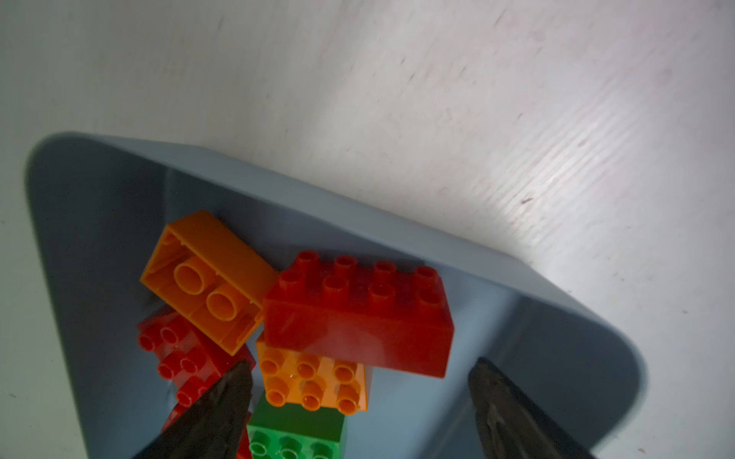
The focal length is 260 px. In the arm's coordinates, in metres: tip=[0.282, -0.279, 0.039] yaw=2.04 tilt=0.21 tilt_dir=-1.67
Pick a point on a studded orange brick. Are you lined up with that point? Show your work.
Studded orange brick: pixel (314, 381)
Going straight down, the gripper lands at: (363, 371)
Error right in the image ≈ -0.022 m
Error up in the image ≈ -0.018 m
Image right, in the arm's axes = (cos(yaw), sin(yaw)) = (cos(2.04), sin(2.04)) = (-0.452, 0.892)
Image up, in the arm's axes = (-sin(yaw), cos(yaw)) = (-0.892, -0.452)
Move = error right · image right + error up · image up = -0.022 · (-0.452, 0.892) + (-0.018) · (-0.892, -0.452) = (0.026, -0.011) m
Target = tip + move = (0.282, -0.279) + (0.026, -0.011) = (0.308, -0.290) m
Distance to move = √(0.026² + (-0.011)²) = 0.028 m
Lined up (within 0.02 m)? 0.028 ≥ 0.02, so no
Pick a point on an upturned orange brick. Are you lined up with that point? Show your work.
Upturned orange brick: pixel (207, 278)
Going straight down, the gripper lands at: (363, 371)
Error right in the image ≈ -0.062 m
Error up in the image ≈ 0.027 m
Image right, in the arm's axes = (cos(yaw), sin(yaw)) = (cos(2.04), sin(2.04)) = (-0.452, 0.892)
Image up, in the arm's axes = (-sin(yaw), cos(yaw)) = (-0.892, -0.452)
Move = error right · image right + error up · image up = -0.062 · (-0.452, 0.892) + 0.027 · (-0.892, -0.452) = (0.004, -0.068) m
Target = tip + move = (0.282, -0.279) + (0.004, -0.068) = (0.286, -0.347) m
Distance to move = √(0.004² + (-0.068)²) = 0.068 m
Lined up (within 0.02 m)? 0.068 ≥ 0.02, so no
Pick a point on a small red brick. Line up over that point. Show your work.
Small red brick: pixel (178, 354)
Going straight down, the gripper lands at: (363, 371)
Error right in the image ≈ -0.092 m
Error up in the image ≈ -0.017 m (measured in the arm's xy plane; from this camera angle, the point appears above the landing spot)
Image right, in the arm's axes = (cos(yaw), sin(yaw)) = (cos(2.04), sin(2.04)) = (-0.452, 0.892)
Image up, in the arm's axes = (-sin(yaw), cos(yaw)) = (-0.892, -0.452)
Move = error right · image right + error up · image up = -0.092 · (-0.452, 0.892) + (-0.017) · (-0.892, -0.452) = (0.057, -0.074) m
Target = tip + move = (0.282, -0.279) + (0.057, -0.074) = (0.339, -0.353) m
Distance to move = √(0.057² + (-0.074)²) = 0.093 m
Lined up before moving (within 0.02 m)? 0.093 ≥ 0.02, so no
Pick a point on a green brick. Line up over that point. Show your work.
Green brick: pixel (293, 433)
Going straight down, the gripper lands at: (363, 371)
Error right in the image ≈ -0.034 m
Error up in the image ≈ -0.050 m
Image right, in the arm's axes = (cos(yaw), sin(yaw)) = (cos(2.04), sin(2.04)) = (-0.452, 0.892)
Image up, in the arm's axes = (-sin(yaw), cos(yaw)) = (-0.892, -0.452)
Move = error right · image right + error up · image up = -0.034 · (-0.452, 0.892) + (-0.050) · (-0.892, -0.452) = (0.060, -0.008) m
Target = tip + move = (0.282, -0.279) + (0.060, -0.008) = (0.342, -0.287) m
Distance to move = √(0.060² + (-0.008)²) = 0.061 m
Lined up before moving (within 0.02 m)? 0.061 ≥ 0.02, so no
